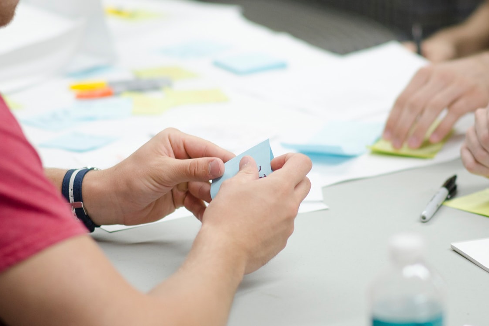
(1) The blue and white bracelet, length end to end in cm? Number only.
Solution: 7.0
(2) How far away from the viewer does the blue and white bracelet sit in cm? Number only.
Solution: 105.7
